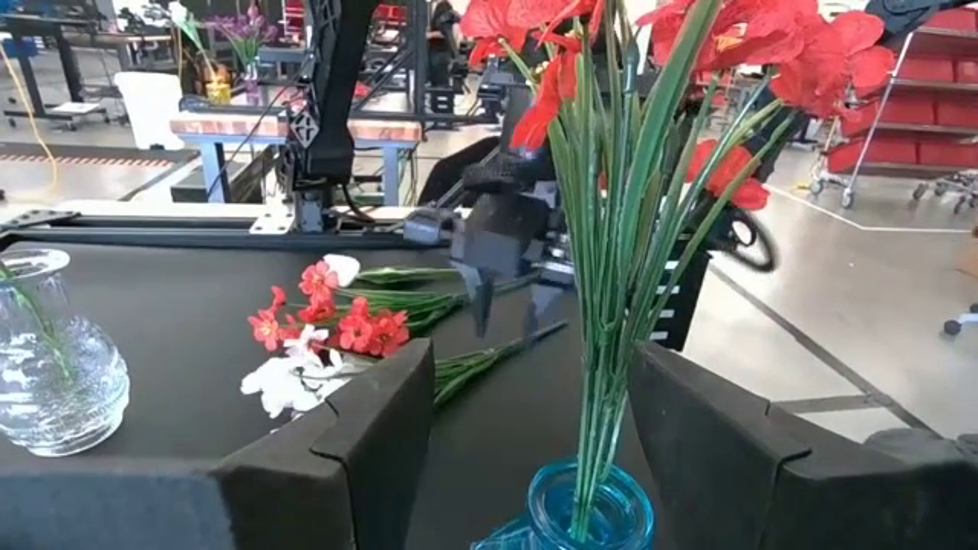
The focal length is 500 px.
Compared with the right side of the image, does the left side show more or less of the red flower @ (263, 323)? -> More.
If the red flower @ (263, 323) rolls and bumps the blue vase, does the blue vase get pushed right or left as the camera sees it? -> Right.
Suppose the wrist-camera picture is spun 180 degrees. Of the red flower @ (263, 323) or the blue vase, which ends up closer to the image's top? -> The blue vase.
If a cord tied at the lens exactly reached the blue vase, would it be too short for the red flower @ (263, 323)? -> Yes.
